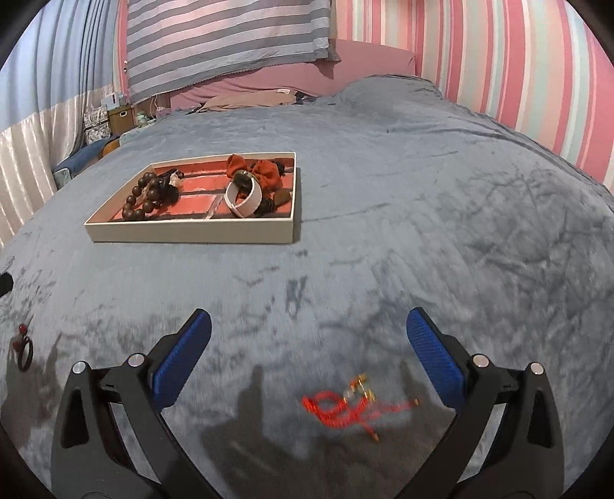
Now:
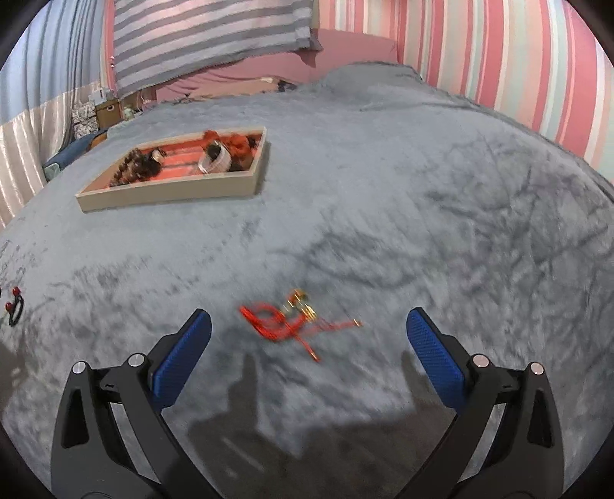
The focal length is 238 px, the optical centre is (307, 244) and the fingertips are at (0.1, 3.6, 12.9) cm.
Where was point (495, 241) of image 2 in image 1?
[535, 297]
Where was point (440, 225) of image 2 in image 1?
[487, 281]
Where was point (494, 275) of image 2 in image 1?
[532, 334]
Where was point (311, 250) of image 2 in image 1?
[369, 324]
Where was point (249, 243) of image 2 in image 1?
[297, 312]
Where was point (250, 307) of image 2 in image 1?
[310, 396]
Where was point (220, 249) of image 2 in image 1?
[264, 317]
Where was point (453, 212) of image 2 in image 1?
[498, 266]
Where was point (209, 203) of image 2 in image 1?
[241, 248]
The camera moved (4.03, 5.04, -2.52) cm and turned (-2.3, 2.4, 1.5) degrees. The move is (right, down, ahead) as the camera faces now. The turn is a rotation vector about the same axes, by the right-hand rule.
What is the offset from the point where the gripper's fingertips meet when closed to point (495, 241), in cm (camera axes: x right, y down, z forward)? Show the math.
Same point in image 1: (535, 297)
Lens distortion: too large to triangulate
Estimated depth ~ 20.9 cm
Right of the camera ~ 21.6 cm
Down from the camera ~ -0.3 cm
Offset = (right, down, depth) - fingertips = (21.6, -0.3, 20.9) - (0.1, 3.6, 12.9) = (21.5, -3.9, 8.0) cm
Between the fingers? no
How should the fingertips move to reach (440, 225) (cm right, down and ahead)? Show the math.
Same point in image 1: (487, 281)
Lens distortion: too large to triangulate
Estimated depth ~ 24.1 cm
Right of the camera ~ 15.3 cm
Down from the camera ~ -2.2 cm
Offset = (right, down, depth) - fingertips = (15.3, -2.2, 24.1) - (0.1, 3.6, 12.9) = (15.2, -5.8, 11.2) cm
Between the fingers? no
